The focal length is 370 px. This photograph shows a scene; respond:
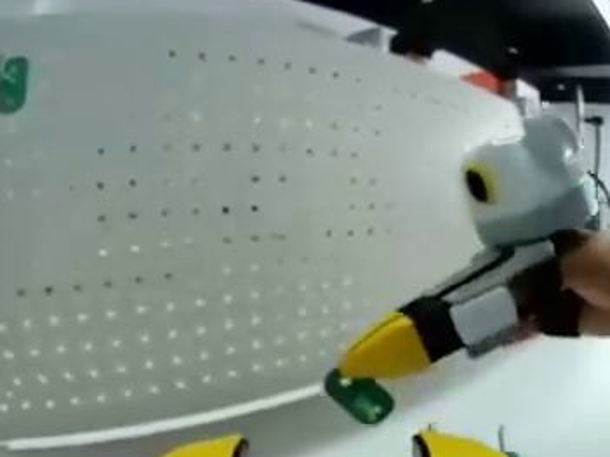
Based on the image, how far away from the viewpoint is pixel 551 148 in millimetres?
168

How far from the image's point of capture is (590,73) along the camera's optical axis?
133.31 inches

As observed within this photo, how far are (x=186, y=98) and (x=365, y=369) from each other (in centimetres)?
23.7

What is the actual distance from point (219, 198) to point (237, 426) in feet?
0.703

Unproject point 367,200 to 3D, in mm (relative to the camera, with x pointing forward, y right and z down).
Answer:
(375, 64, -29)

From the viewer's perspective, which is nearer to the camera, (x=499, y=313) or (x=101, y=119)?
(x=499, y=313)

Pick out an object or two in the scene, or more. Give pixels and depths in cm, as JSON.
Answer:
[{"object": "white pegboard mounting plate", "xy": [200, 188], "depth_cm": 29.1}, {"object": "little green hook", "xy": [364, 397], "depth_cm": 18.4}]

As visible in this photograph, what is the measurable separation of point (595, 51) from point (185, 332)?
4.809 metres

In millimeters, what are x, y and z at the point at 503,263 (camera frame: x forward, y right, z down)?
(197, 118, 19)

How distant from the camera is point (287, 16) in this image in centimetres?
269.9

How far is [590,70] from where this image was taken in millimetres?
3318

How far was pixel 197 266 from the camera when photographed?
29.8cm

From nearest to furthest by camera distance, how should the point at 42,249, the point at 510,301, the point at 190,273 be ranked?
1. the point at 510,301
2. the point at 42,249
3. the point at 190,273

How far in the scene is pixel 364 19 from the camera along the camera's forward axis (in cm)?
301.7

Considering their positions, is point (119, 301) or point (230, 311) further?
point (230, 311)

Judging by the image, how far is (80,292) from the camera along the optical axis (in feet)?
0.825

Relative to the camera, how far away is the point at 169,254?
286 millimetres

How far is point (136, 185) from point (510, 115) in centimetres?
51.3
